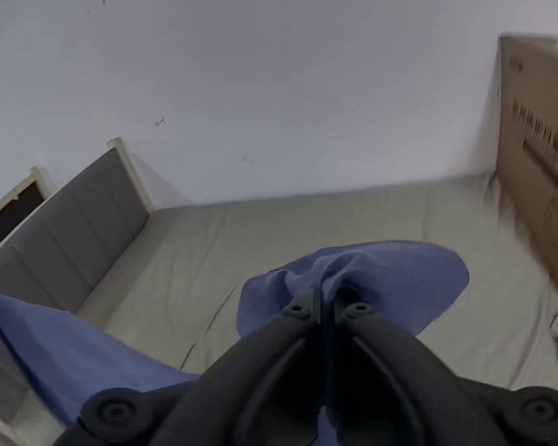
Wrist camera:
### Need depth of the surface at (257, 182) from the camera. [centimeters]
The depth of the surface at (257, 182) is 117.4 centimeters.

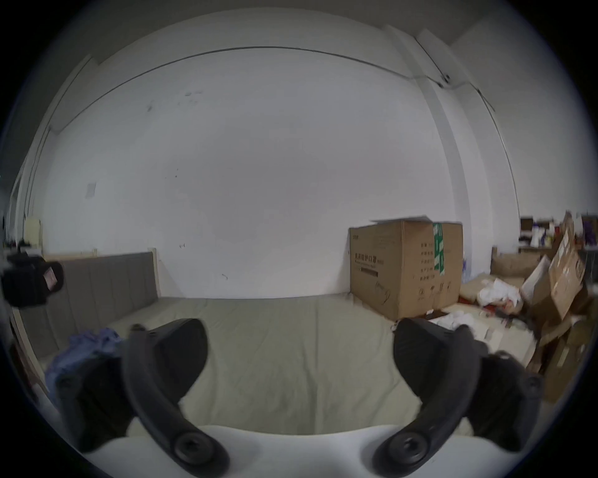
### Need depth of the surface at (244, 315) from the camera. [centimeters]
The depth of the surface at (244, 315) is 88.2 centimeters.

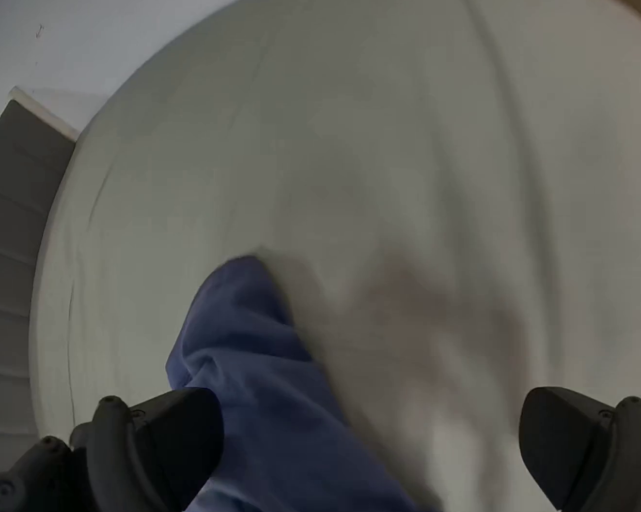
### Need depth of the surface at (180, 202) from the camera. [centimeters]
The depth of the surface at (180, 202) is 19.9 centimeters.

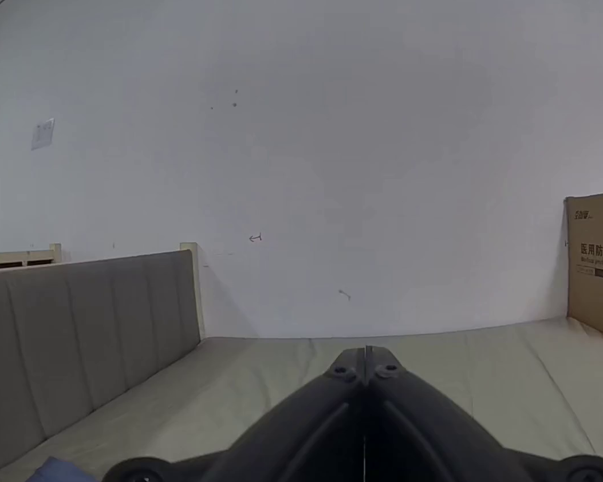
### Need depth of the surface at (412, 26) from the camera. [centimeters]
The depth of the surface at (412, 26) is 111.1 centimeters.

